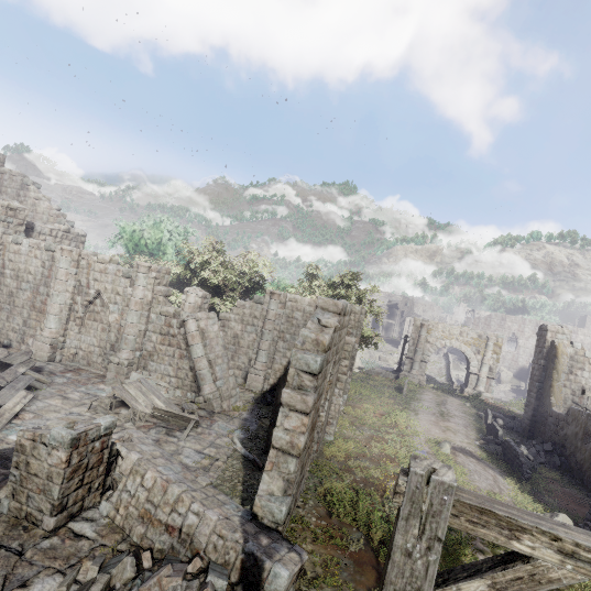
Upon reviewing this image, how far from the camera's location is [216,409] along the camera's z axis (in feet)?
51.5

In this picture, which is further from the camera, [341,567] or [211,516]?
[341,567]

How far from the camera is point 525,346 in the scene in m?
57.3

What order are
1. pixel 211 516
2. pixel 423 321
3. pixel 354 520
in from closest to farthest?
pixel 211 516 → pixel 354 520 → pixel 423 321

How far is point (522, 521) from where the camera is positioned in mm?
2023

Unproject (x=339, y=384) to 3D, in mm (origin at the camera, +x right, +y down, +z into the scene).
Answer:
(1893, 3884, 14981)

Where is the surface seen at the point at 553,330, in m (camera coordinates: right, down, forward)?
(15.97, 2.26, 21.79)

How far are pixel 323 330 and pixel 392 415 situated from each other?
1220 centimetres

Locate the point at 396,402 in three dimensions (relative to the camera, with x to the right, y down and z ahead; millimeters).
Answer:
(6995, 7457, 24023)

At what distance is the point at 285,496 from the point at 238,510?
1091mm

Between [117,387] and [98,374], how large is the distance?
16.0ft

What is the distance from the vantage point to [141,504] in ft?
23.9

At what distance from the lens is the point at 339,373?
49.2 feet

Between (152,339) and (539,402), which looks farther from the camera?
(539,402)

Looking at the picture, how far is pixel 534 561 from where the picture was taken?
200 centimetres

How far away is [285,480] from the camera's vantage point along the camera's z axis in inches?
315

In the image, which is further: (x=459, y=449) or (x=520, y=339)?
(x=520, y=339)

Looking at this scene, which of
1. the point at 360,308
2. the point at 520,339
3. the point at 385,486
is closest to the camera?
the point at 385,486

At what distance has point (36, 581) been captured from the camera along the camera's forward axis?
19.3 feet

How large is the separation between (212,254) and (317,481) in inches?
803

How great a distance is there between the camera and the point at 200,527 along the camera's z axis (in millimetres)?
6727

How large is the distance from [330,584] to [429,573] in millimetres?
6554

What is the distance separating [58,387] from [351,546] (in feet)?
44.0
